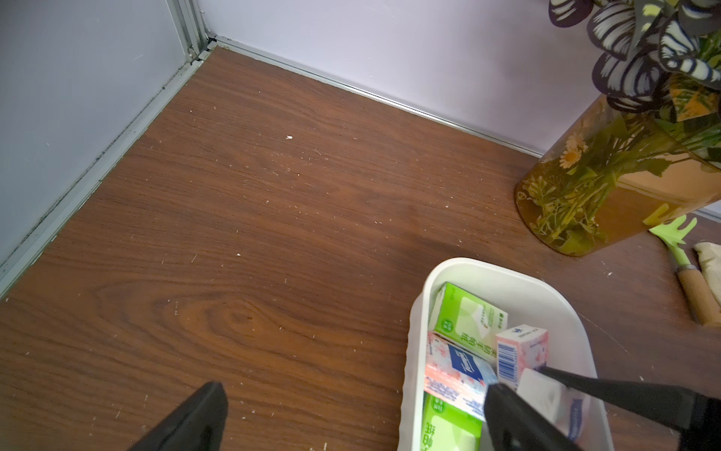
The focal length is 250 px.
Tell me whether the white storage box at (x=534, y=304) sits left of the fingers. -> nope
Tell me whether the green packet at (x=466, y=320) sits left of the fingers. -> nope
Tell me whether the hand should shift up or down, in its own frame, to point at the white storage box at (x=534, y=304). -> down
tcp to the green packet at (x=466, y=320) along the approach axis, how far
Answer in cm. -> 13.5 cm
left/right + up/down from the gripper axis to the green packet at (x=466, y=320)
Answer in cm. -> right: 10.8 cm; down: 9.2 cm
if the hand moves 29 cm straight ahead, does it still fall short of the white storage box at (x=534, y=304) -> nope
